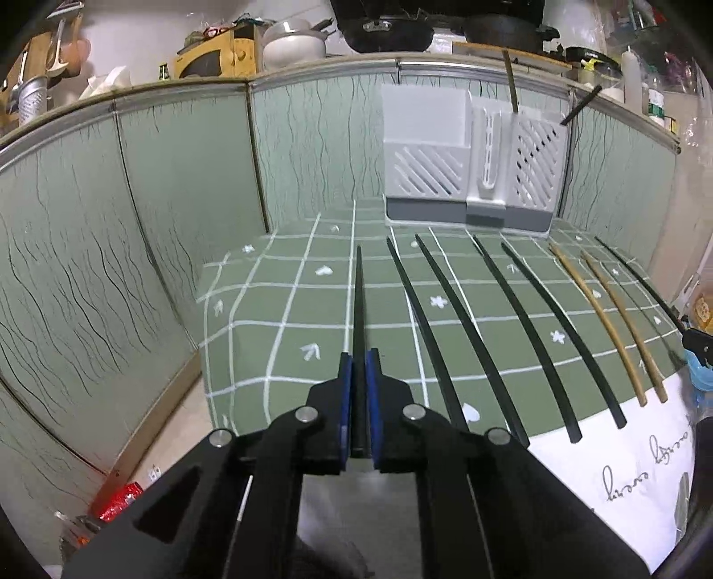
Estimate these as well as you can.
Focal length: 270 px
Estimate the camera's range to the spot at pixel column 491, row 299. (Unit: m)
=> 0.215
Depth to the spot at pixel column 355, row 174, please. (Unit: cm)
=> 70.1
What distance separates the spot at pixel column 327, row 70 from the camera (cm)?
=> 53.3
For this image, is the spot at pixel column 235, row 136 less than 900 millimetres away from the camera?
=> Yes
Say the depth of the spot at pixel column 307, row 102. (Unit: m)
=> 0.603
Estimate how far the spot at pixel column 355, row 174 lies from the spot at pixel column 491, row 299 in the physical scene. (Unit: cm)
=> 60.1
